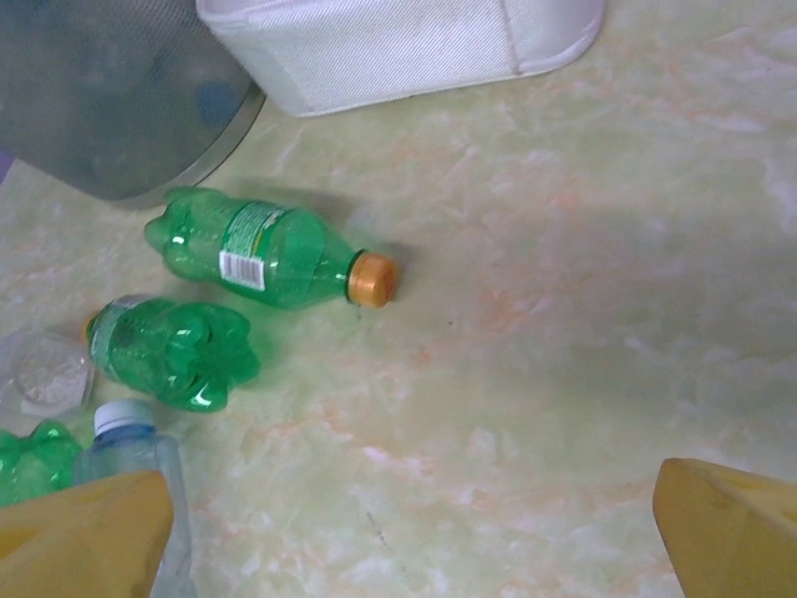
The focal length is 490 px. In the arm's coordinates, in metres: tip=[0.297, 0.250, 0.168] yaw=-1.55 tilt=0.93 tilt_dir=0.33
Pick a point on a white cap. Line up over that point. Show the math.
White cap: pixel (128, 411)
Spot straight below the gripper: (539, 507)
Error right in the picture: about -0.230 m
Error up in the picture: about 0.059 m
Picture right, in the arm's axes = (cos(yaw), sin(yaw)) = (cos(-1.55), sin(-1.55)) = (0.021, -1.000)
Picture up, in the arm's axes = (-sin(yaw), cos(yaw)) = (1.000, 0.021)
Move = error right * picture right + error up * picture up = -0.230 * (0.021, -1.000) + 0.059 * (1.000, 0.021) = (0.054, 0.231) m
Target = tip + move = (0.297, 0.250) + (0.054, 0.231) = (0.351, 0.481) m
Length of the move = sqrt(0.054^2 + 0.231^2) = 0.237 m
Lined up already (within 0.02 m)? 0.237 >= 0.02, so no
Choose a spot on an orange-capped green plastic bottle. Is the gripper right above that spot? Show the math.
Orange-capped green plastic bottle: pixel (275, 254)
Spot straight below the gripper: (539, 507)
Error right in the picture: about -0.114 m
Error up in the picture: about 0.130 m
Picture right, in the arm's axes = (cos(yaw), sin(yaw)) = (cos(-1.55), sin(-1.55)) = (0.021, -1.000)
Picture up, in the arm's axes = (-sin(yaw), cos(yaw)) = (1.000, 0.021)
Move = error right * picture right + error up * picture up = -0.114 * (0.021, -1.000) + 0.130 * (1.000, 0.021) = (0.128, 0.117) m
Target = tip + move = (0.297, 0.250) + (0.128, 0.117) = (0.425, 0.367) m
Length of the move = sqrt(0.128^2 + 0.117^2) = 0.173 m
Lined up (within 0.02 m)? 0.173 >= 0.02, so no
